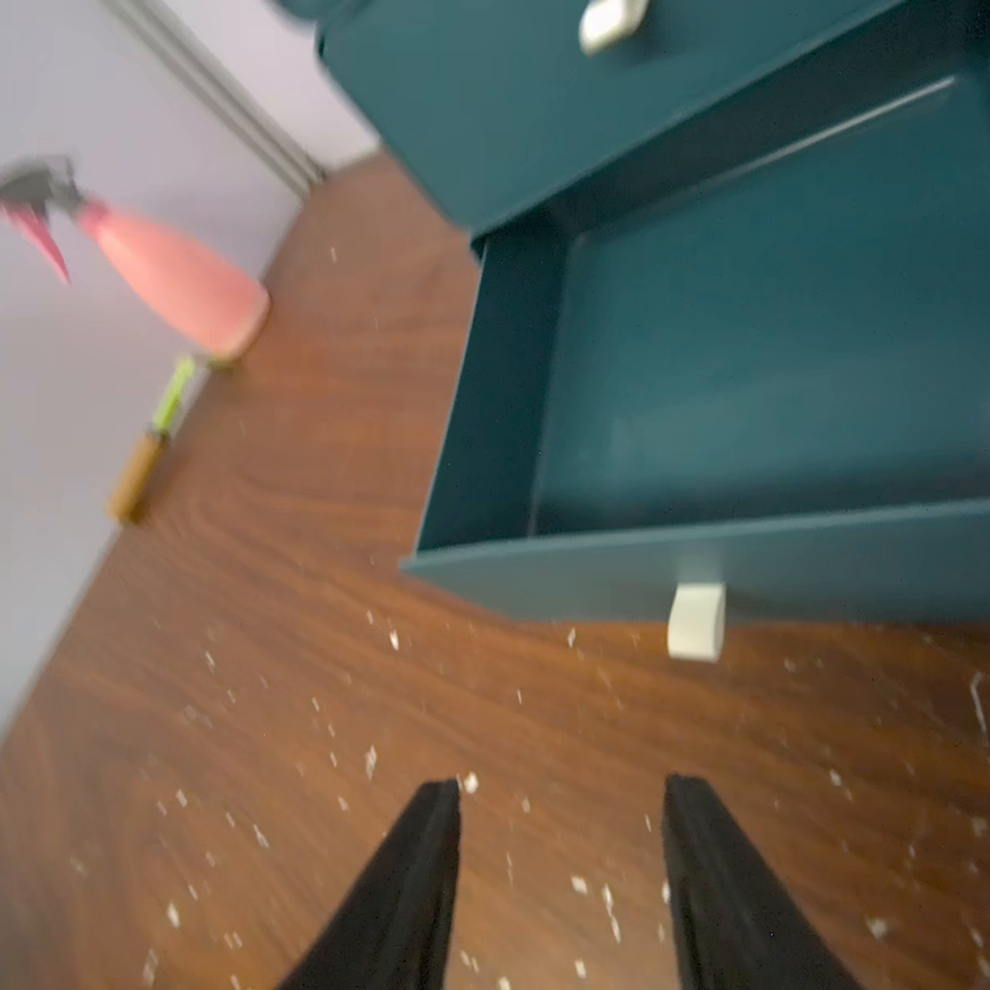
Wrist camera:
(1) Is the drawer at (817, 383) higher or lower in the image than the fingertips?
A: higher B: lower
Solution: A
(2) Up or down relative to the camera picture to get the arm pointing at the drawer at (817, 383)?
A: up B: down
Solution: A
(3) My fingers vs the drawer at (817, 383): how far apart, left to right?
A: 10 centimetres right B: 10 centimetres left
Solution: A
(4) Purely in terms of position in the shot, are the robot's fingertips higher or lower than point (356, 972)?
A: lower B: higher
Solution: B
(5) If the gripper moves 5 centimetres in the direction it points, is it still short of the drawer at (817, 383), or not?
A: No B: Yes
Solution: B
